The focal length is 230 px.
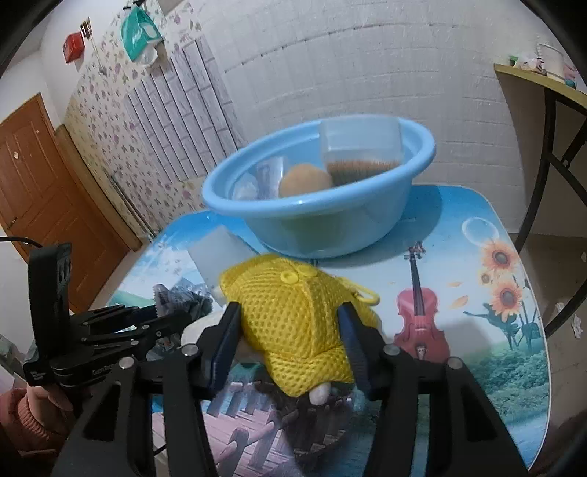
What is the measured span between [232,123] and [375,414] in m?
0.899

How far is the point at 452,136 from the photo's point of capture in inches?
19.84

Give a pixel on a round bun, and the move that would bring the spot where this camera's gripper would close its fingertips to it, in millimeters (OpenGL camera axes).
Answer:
[305,180], offset (9, 84, -27)

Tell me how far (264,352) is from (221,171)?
0.225m

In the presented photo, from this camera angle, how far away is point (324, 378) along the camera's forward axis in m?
0.095

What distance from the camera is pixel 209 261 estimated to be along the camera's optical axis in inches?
9.29

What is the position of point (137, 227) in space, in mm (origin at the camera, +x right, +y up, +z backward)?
(-1344, 172, -1638)

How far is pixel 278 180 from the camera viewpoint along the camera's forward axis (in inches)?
8.19

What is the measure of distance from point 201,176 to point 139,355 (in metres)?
1.020

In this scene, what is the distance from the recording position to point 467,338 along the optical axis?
118 mm

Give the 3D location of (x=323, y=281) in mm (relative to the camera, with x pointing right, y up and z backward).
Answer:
(19, -20, -129)

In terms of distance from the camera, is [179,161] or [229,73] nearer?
[229,73]

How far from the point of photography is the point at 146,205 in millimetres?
1345

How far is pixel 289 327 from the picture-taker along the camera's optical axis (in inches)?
4.08

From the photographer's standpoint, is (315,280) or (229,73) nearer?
(315,280)

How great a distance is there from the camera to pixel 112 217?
5.091 ft

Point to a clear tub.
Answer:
(361,150)

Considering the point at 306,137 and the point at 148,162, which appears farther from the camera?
the point at 148,162

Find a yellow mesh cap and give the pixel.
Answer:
[294, 323]

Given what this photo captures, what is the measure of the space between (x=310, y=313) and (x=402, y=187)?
13.0 centimetres
